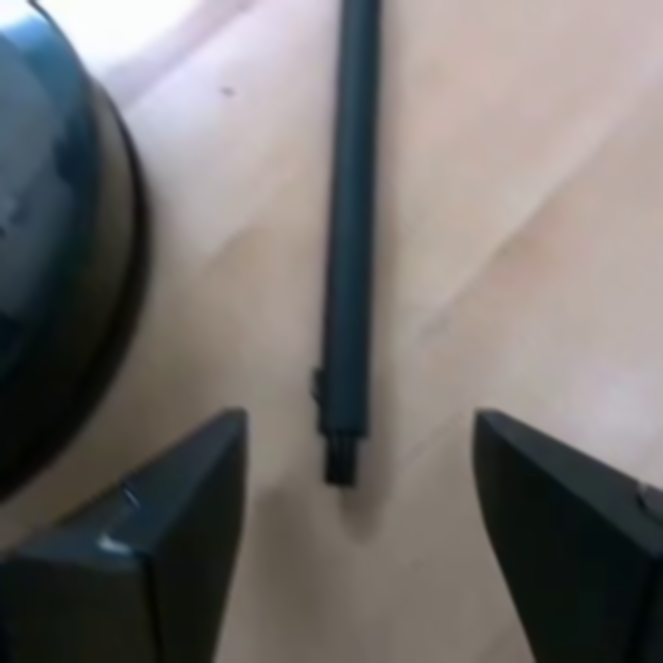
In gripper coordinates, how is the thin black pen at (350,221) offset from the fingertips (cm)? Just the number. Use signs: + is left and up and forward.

[0.3, 3.6, 2.7]

